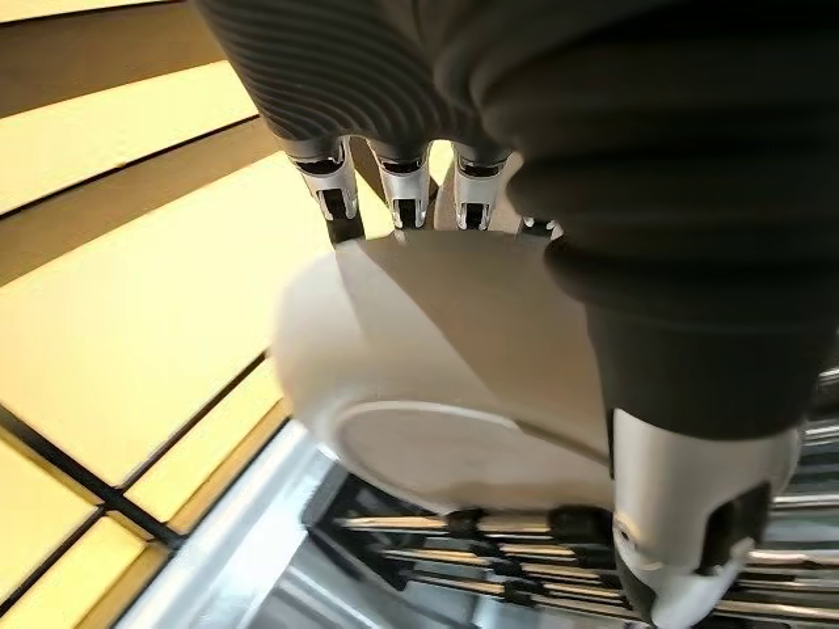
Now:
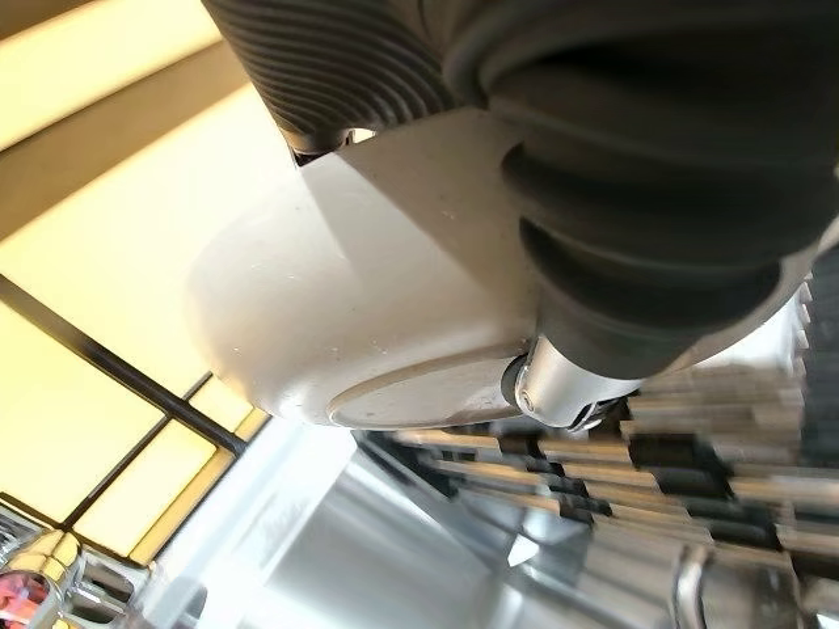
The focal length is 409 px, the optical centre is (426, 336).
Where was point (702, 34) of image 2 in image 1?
on the gripper
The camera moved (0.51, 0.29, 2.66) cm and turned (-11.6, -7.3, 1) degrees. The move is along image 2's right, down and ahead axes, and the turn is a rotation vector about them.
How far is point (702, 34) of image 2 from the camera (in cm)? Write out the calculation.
Same point in image 1: it moves with the camera, so can't triangulate
Depth by eye ≈ 4.8 cm
